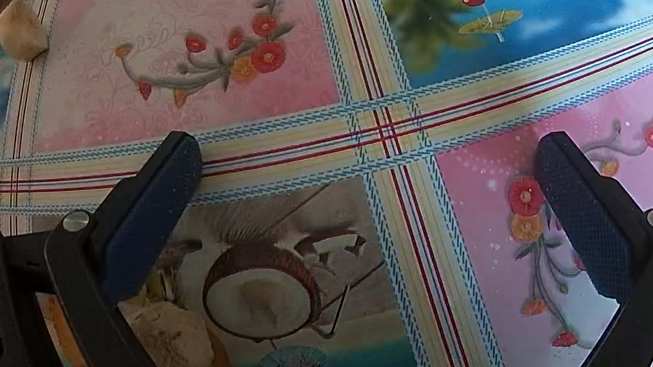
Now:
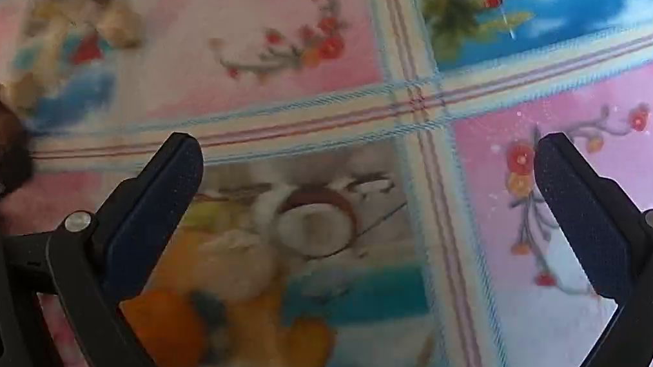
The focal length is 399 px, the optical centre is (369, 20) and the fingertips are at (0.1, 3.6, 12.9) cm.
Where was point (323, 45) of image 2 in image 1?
[259, 53]
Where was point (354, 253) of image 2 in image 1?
[318, 332]
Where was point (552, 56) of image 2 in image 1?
[548, 65]
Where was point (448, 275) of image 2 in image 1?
[445, 344]
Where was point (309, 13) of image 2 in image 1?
[241, 12]
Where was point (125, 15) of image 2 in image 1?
[25, 13]
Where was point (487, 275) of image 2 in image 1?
[494, 342]
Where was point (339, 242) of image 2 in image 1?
[296, 318]
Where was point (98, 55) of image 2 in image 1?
out of view
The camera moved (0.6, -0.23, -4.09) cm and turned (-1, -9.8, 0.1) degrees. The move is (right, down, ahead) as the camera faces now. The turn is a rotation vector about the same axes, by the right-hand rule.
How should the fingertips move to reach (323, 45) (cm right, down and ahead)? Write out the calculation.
Same point in image 1: (259, 53)
Lens distortion: small
Without the rotation = (259, 53) rotated by (1, 9.8, -0.1) degrees = (330, 45)
Parallax in x = 330 − 323 = 7 px, too small to triangulate
Depth ≈ 17.8 cm
Right of the camera = (x − centre x) × depth / focal length = (323 − 369) × 17.8 / 399 = -2.1 cm
Down from the camera = (y − centre y) × depth / focal length = (45 − 20) × 17.8 / 399 = 1.1 cm
From the fingertips = (right, down, depth) − fingertips = (-2.1, 1.1, 17.8) − (0.1, 3.6, 12.9) = (-2.2, -2.5, 4.9) cm
Between the fingers? no
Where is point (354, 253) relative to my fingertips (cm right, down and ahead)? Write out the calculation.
Same point in image 1: (318, 332)
Lens distortion: too large to triangulate
Depth ≈ 12.4 cm
Right of the camera ≈ -0.5 cm
Down from the camera ≈ 8.3 cm
From the fingertips = (right, down, depth) − fingertips = (-0.5, 8.3, 12.4) − (0.1, 3.6, 12.9) = (-0.6, 4.7, -0.5) cm
Between the fingers? no
